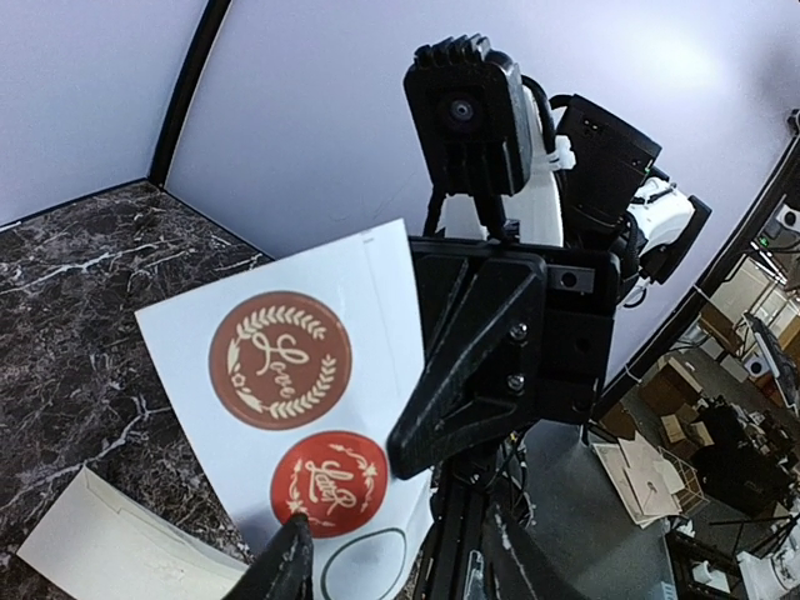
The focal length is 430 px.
For alignment with the round brown seal near <279, 361>, is a left correction of the hand required?
=> Yes
Along the hand's up/down axis, how far is the round brown seal near <279, 361> from the gripper's pointing line? I need it in meters. A rough figure will do.
=> Target offset 0.04 meters up.
